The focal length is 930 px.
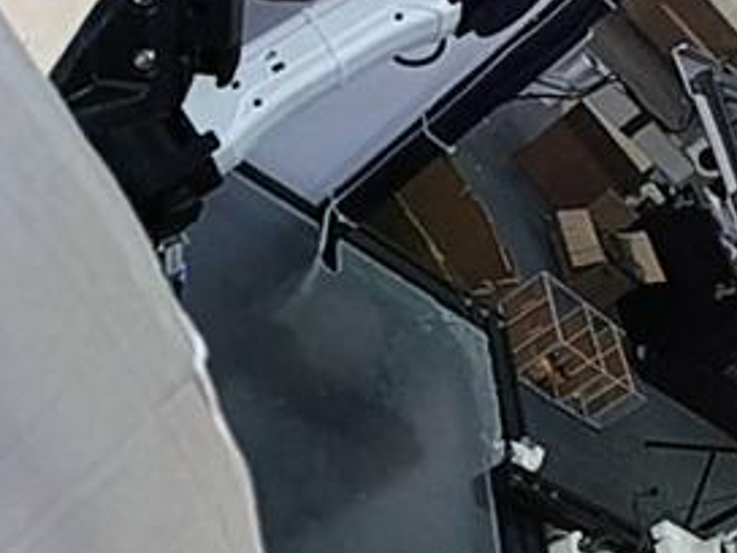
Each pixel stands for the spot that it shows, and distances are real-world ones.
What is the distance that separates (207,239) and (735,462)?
3583 mm

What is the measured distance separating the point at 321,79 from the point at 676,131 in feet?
1.460

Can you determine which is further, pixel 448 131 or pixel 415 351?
pixel 415 351

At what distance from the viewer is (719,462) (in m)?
3.691

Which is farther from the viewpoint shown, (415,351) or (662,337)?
(662,337)

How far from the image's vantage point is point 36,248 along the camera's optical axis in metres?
0.100

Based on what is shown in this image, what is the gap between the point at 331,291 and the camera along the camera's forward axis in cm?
87.4

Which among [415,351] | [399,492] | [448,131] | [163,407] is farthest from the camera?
[415,351]

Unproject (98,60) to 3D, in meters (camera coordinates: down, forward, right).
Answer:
(-0.062, 0.256, -0.078)

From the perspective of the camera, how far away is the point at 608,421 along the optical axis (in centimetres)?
310.8

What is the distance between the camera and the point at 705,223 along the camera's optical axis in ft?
11.787

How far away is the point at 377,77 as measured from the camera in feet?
2.732

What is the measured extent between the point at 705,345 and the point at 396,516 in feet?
9.955

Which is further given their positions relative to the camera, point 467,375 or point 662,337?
point 662,337

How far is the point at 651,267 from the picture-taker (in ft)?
11.879

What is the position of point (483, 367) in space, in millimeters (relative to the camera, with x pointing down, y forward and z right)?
(99, 1004, 125)

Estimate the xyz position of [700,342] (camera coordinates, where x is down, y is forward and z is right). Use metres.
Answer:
(0.275, 3.500, 1.301)

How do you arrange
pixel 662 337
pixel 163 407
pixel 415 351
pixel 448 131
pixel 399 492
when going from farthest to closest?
pixel 662 337 > pixel 415 351 > pixel 448 131 > pixel 399 492 > pixel 163 407

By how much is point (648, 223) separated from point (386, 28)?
11.147 feet

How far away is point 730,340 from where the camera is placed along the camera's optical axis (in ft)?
11.361

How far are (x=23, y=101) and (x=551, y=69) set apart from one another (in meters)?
0.750

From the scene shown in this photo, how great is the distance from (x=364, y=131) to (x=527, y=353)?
2.136 m

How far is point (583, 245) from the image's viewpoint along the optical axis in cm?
358.2
